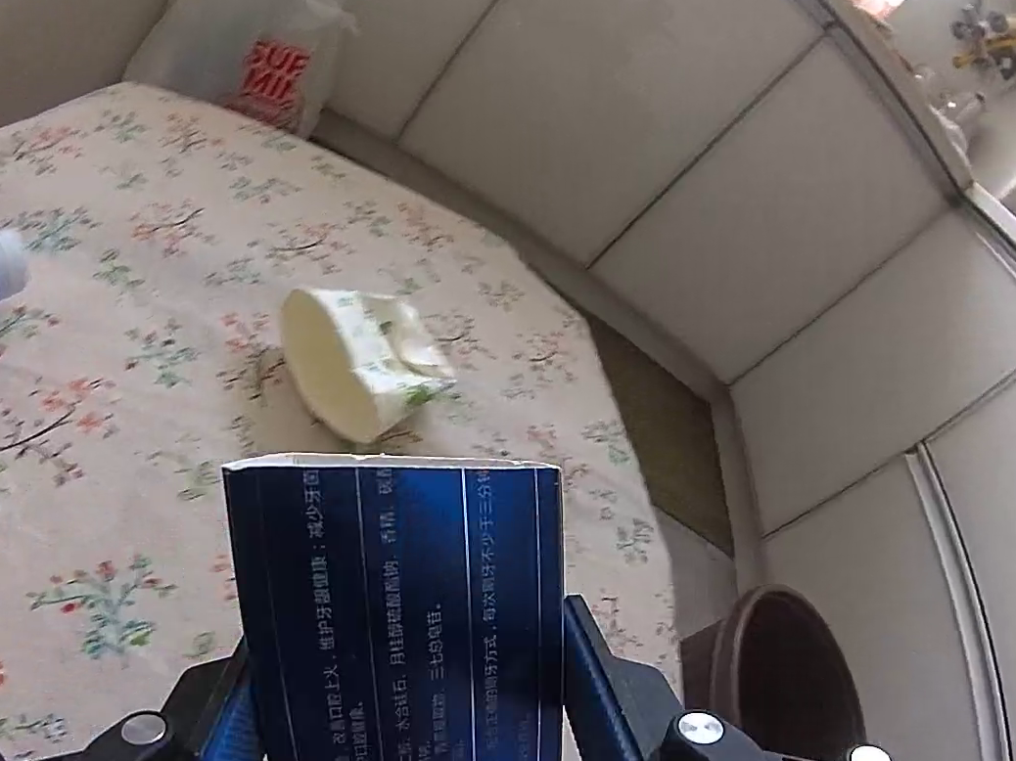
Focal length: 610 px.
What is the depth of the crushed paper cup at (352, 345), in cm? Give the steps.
Real size ~ 8.1 cm
Endpoints: (314, 287), (403, 421)
Size in the image = sqrt((403 - 314)**2 + (421 - 287)**2) = 161 px
Depth = focal length * real size / size in the image = 610 * 8.1 / 161 = 30.7 cm
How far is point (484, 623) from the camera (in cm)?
10.0
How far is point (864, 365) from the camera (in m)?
0.816
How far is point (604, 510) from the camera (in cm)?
39.7
